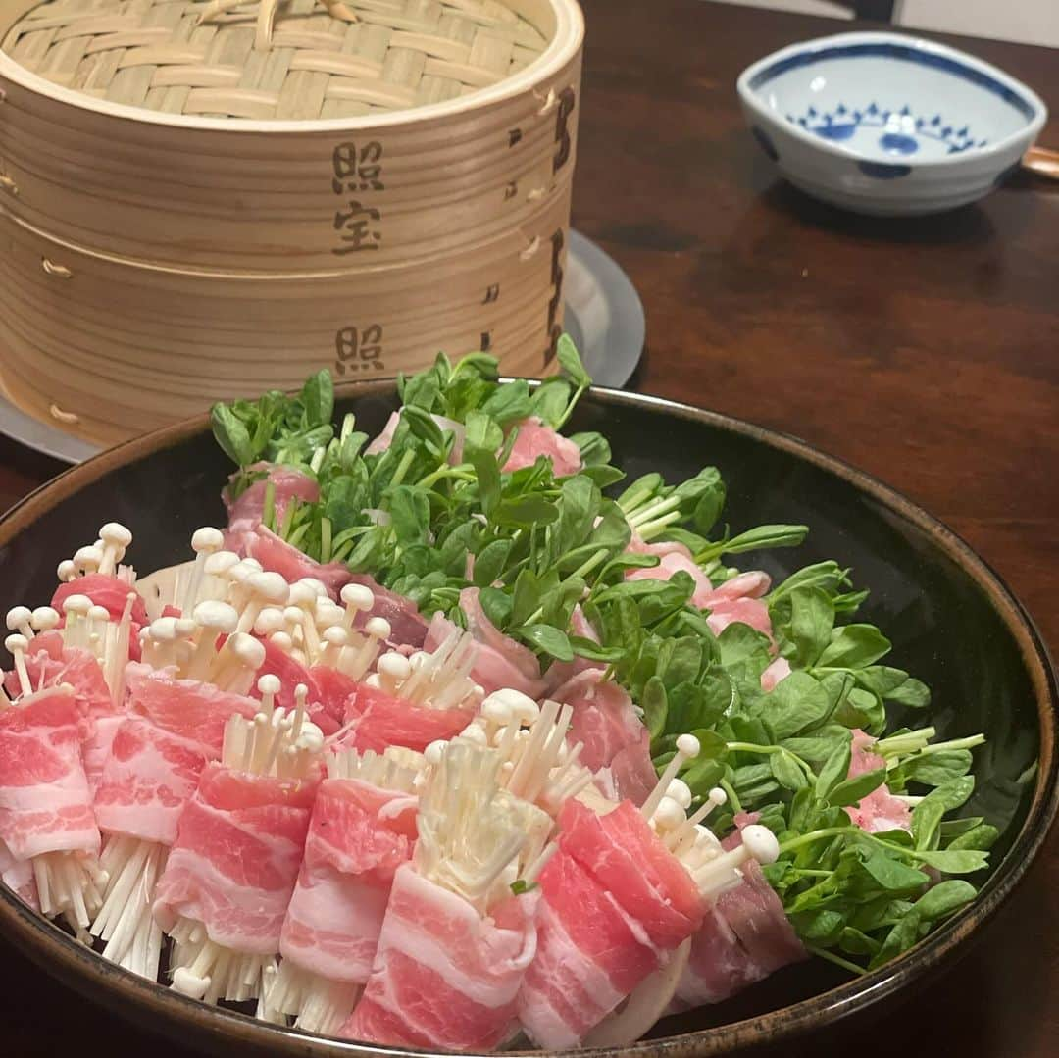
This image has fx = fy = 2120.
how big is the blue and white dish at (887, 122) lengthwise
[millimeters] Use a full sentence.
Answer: Measured along its longest side, the blue and white dish at (887, 122) is about 128 millimeters.
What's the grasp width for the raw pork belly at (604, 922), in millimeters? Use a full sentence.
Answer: The width of the raw pork belly at (604, 922) is 33 millimeters.
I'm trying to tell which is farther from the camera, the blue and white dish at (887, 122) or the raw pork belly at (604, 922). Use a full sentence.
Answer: Ranking the blue and white dish at (887, 122) and the raw pork belly at (604, 922) by depth, the farther comes out as the blue and white dish.
